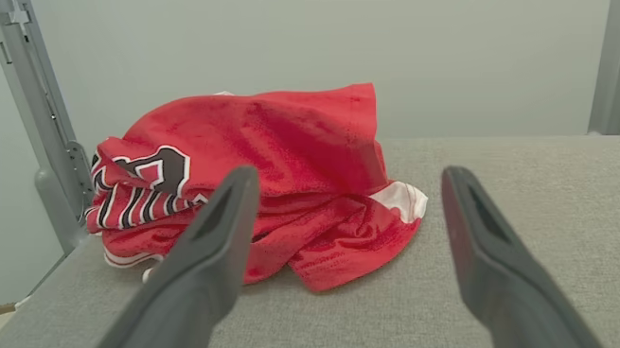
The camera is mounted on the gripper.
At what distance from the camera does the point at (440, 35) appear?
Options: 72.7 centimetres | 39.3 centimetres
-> 72.7 centimetres
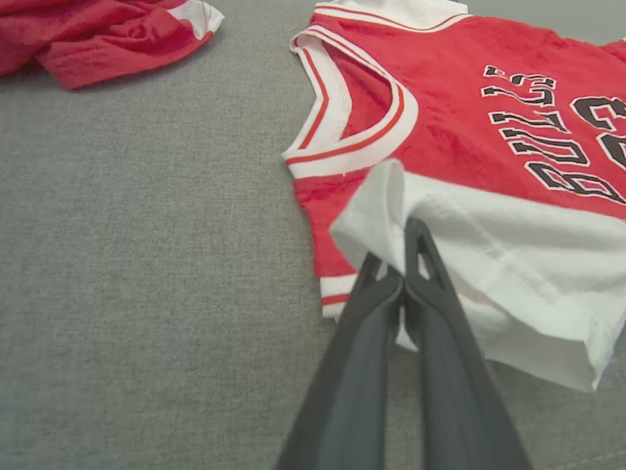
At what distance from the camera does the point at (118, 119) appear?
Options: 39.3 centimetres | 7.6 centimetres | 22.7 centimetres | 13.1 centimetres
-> 22.7 centimetres
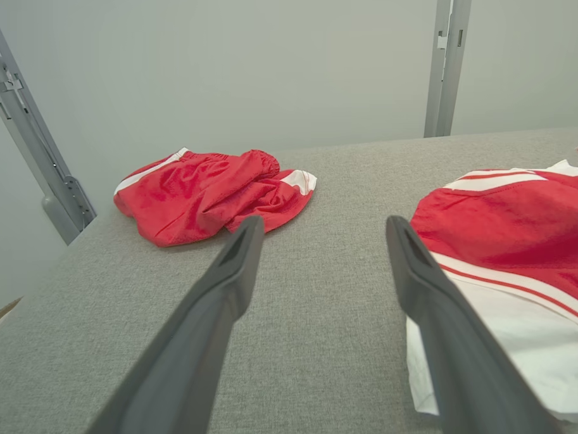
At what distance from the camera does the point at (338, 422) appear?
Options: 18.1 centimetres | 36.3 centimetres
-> 18.1 centimetres
